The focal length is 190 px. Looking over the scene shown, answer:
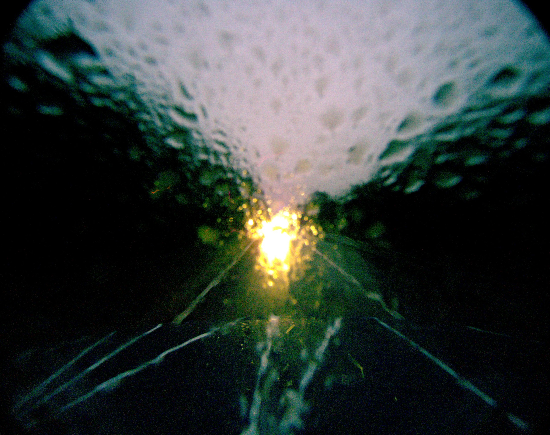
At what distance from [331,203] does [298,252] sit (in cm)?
5012

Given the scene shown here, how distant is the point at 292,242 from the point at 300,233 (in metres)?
7.46

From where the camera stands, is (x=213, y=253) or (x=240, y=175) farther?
(x=240, y=175)

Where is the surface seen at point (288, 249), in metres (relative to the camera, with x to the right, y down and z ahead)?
(0.64, 1.54, 10.18)

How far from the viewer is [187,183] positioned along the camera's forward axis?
19.7 metres

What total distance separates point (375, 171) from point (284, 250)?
104ft

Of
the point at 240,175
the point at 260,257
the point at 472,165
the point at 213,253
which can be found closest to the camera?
the point at 260,257

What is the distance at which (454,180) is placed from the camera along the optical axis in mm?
11919

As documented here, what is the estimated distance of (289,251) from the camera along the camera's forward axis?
9400 millimetres

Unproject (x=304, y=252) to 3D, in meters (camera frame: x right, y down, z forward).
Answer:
(1.34, 1.54, 9.21)

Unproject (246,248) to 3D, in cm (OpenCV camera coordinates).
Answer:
(-162, 159, 1067)

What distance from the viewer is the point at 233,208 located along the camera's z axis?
4033cm

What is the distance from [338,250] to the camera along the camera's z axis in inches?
376

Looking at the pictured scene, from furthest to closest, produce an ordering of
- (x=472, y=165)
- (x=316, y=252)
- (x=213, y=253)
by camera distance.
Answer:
(x=472, y=165), (x=213, y=253), (x=316, y=252)

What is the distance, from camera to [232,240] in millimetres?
16469

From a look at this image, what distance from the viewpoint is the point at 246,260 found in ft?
25.1

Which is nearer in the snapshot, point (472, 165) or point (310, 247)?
point (310, 247)

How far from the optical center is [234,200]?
38.8m

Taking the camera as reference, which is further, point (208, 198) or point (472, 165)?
point (208, 198)

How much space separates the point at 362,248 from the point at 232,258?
653cm

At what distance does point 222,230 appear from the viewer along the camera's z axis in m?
33.0

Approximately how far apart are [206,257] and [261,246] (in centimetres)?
308

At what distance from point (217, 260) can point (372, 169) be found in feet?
120
